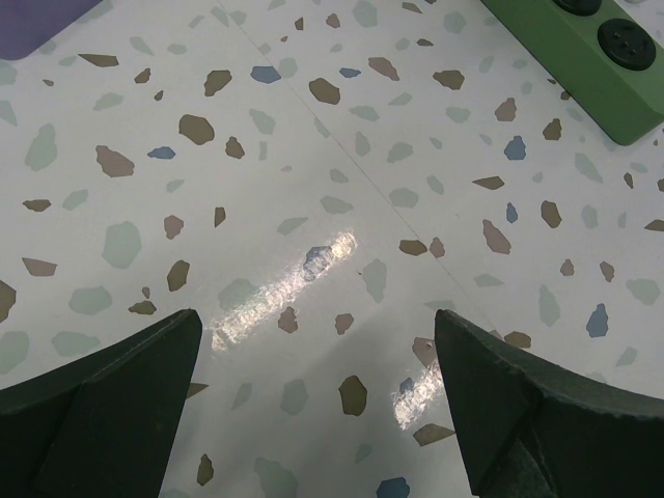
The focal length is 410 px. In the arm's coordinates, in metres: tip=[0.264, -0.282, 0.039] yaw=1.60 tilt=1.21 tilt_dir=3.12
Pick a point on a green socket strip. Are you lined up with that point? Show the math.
Green socket strip: at (586, 51)
Where the gripper would land if it went straight down: (308, 332)
Offset right in the image ≈ 0.154 m
Offset up in the image ≈ 0.161 m
Image right, in the arm's axes = (cos(yaw), sin(yaw)) = (cos(1.60), sin(1.60)) = (-0.029, 1.000)
Image up, in the arm's axes = (-sin(yaw), cos(yaw)) = (-1.000, -0.029)
Move = offset right · image right + offset up · image up = 0.154 · (-0.029, 1.000) + 0.161 · (-1.000, -0.029) = (-0.165, 0.149) m
Goal = tip + move = (0.264, -0.282) + (-0.165, 0.149) = (0.099, -0.133) m
Distance to move = √((-0.165)² + 0.149²) = 0.222 m
Lined up (within 0.02 m)? 0.222 ≥ 0.02, so no
